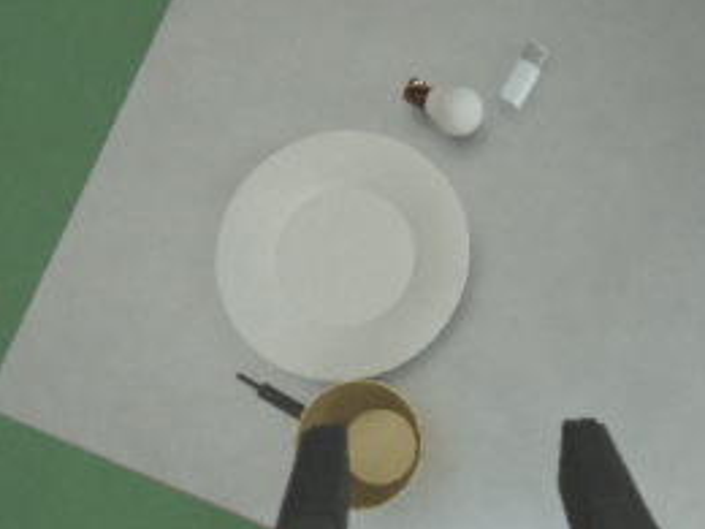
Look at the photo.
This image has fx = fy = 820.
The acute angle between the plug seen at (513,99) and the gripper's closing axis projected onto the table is 59°.
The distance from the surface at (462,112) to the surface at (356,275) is 4.7 inches.
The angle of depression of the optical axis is 72°.
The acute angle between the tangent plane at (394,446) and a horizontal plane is 0°.
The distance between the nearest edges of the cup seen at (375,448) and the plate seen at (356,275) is 0.6 inches.
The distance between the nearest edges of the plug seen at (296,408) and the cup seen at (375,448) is 0.6 inches.
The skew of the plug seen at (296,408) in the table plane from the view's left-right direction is 31°.
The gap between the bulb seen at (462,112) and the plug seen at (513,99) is 0.5 inches.
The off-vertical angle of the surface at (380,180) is 68°.
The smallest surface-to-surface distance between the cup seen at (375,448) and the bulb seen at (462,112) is 6.7 inches.
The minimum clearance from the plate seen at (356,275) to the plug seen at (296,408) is 0.6 inches.
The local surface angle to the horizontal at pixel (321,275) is 0°.
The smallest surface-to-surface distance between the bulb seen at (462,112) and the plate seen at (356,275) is 0.8 inches.
